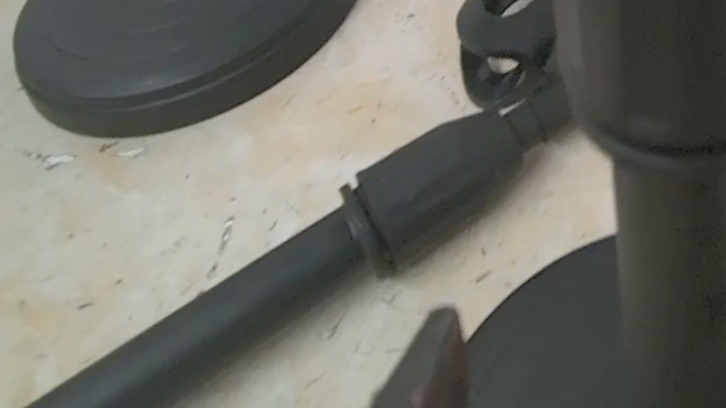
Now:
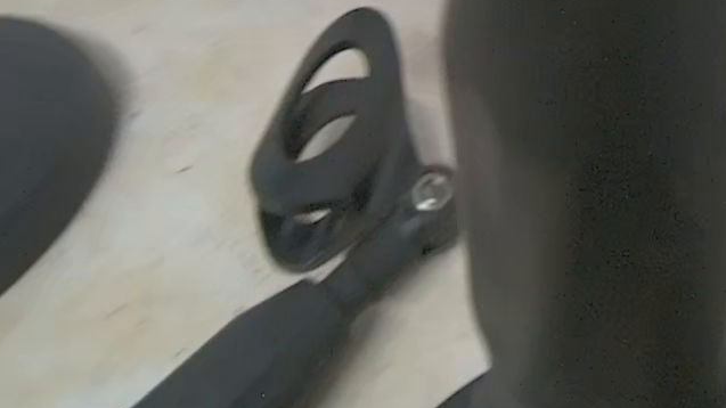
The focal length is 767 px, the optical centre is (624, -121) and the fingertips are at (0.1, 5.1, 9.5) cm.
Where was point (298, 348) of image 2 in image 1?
[481, 159]
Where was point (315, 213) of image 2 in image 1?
[504, 62]
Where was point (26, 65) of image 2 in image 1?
out of view
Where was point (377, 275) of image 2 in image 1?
[547, 121]
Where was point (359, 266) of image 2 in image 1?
[533, 109]
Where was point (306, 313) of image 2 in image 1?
[490, 136]
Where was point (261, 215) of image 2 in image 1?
[463, 57]
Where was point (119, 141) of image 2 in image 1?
out of view
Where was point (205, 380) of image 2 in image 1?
[412, 163]
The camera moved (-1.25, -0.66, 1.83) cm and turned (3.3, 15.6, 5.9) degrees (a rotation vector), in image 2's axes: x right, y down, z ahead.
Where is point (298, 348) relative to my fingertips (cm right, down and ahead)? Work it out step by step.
In image 1: (481, 159)
Lens distortion: small, but non-square pixels can throw off triangulation
Depth by eye ≈ 15.7 cm
Right of the camera ≈ -6.7 cm
Down from the camera ≈ 8.9 cm
From the fingertips = (right, down, depth) - fingertips = (-6.7, 8.9, 15.7) - (0.1, 5.1, 9.5) = (-6.8, 3.8, 6.2) cm
Between the fingers? no
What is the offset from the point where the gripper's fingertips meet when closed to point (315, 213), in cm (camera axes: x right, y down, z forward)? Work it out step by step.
In image 1: (504, 62)
Lens distortion: small, but non-square pixels can throw off triangulation
Depth by eye ≈ 18.4 cm
Right of the camera ≈ -7.4 cm
Down from the camera ≈ 7.4 cm
From the fingertips = (right, down, depth) - fingertips = (-7.4, 7.4, 18.4) - (0.1, 5.1, 9.5) = (-7.5, 2.3, 8.9) cm
Between the fingers? no
